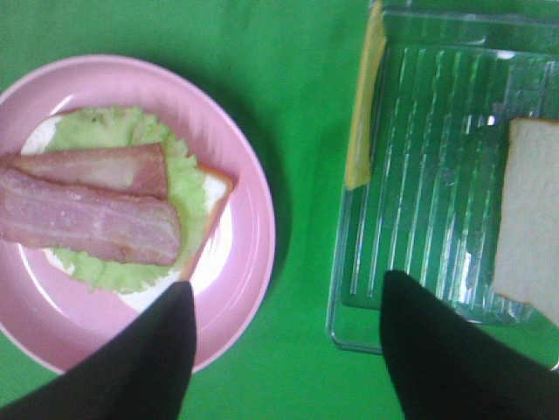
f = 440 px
The left/right gap between the gripper fingers and the plate at <57, 321> measures 6 in to the left.
To grasp the bacon strip at <123, 227>, the jaws have to slide left.
Counting only the direction the gripper points, the plate at <57, 321> is ahead of the jaw tips by 6 in.
Moving straight along its axis, the tool tip reaches the level of the bacon strip at <123, 227> after 6 in.
